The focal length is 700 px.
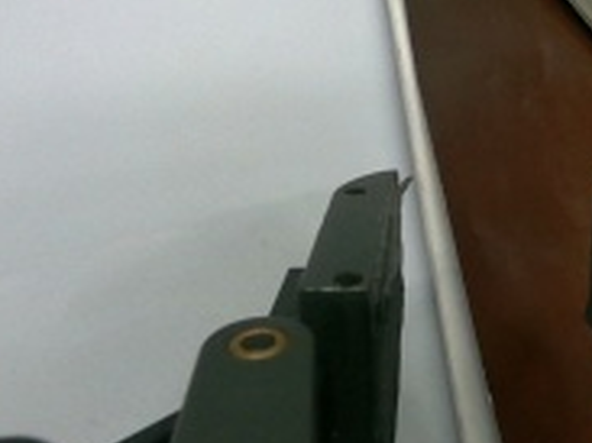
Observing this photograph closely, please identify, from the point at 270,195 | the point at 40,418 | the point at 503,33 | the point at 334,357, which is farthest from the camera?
the point at 503,33

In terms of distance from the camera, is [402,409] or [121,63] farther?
[121,63]

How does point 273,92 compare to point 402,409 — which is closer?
point 402,409

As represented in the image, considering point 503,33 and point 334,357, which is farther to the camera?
point 503,33

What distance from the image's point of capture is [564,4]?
0.527 ft

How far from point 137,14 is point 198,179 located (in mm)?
44

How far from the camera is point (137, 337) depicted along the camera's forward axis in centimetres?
11.7

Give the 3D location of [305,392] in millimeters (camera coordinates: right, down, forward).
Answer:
(1, 15, 62)

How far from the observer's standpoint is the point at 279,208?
0.130m

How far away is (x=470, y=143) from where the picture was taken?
13.6 centimetres

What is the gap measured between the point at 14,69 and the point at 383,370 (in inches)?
3.98

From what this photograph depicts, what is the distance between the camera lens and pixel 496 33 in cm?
15.3

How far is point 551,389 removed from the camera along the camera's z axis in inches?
4.37

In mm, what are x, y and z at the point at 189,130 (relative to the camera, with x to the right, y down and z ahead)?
(-19, -17, 138)

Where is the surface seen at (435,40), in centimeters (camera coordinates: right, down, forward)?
(3.0, -4.0, 15.0)

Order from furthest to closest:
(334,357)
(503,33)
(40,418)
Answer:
(503,33), (40,418), (334,357)

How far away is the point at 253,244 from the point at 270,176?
0.048ft

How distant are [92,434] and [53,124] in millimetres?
57

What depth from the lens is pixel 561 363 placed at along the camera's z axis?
113mm

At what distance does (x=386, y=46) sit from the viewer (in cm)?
15.4

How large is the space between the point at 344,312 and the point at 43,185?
2.99 inches

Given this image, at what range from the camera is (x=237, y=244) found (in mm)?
126
